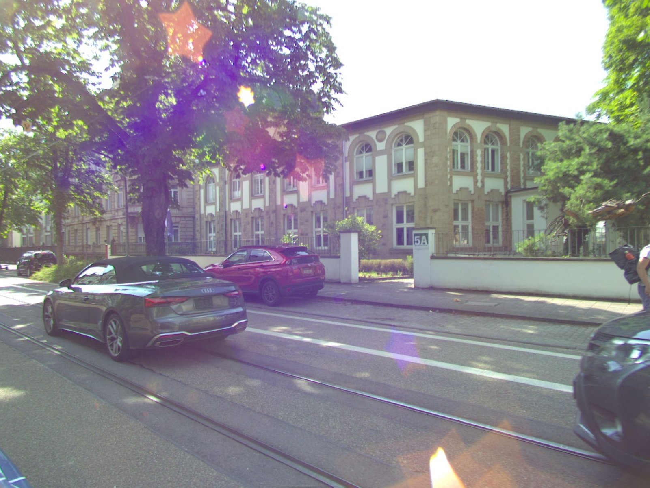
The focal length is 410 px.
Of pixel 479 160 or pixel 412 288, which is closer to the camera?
pixel 412 288

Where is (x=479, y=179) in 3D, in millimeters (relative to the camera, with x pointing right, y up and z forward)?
(7615, 3096, 20398)

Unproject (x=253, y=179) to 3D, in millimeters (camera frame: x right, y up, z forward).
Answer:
(-5014, 4349, 28049)

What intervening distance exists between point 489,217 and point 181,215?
29892 millimetres

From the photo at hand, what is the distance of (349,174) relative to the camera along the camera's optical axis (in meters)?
22.6

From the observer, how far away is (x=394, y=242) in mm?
21089

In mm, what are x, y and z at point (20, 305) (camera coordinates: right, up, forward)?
(-8871, -1742, 11387)

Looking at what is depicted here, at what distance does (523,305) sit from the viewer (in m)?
9.71

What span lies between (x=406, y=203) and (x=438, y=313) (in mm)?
11711

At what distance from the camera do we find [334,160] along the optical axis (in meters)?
14.0

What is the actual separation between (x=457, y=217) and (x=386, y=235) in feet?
12.6

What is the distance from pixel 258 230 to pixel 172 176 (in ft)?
42.8

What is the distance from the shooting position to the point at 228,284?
17.9 feet

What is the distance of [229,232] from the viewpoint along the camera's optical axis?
29422 millimetres

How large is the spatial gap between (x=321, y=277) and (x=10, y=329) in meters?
7.23

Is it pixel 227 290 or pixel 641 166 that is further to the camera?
pixel 641 166

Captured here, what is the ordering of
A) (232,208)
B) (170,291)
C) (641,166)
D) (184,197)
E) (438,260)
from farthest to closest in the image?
(184,197) → (232,208) → (641,166) → (438,260) → (170,291)

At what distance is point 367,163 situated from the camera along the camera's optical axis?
22.2m

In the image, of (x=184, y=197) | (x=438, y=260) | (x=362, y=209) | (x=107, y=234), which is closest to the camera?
(x=438, y=260)

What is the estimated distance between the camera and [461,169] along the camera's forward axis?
2029 centimetres

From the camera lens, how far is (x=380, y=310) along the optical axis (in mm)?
10154

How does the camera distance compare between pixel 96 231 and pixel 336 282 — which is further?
pixel 96 231

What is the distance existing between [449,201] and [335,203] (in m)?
6.35
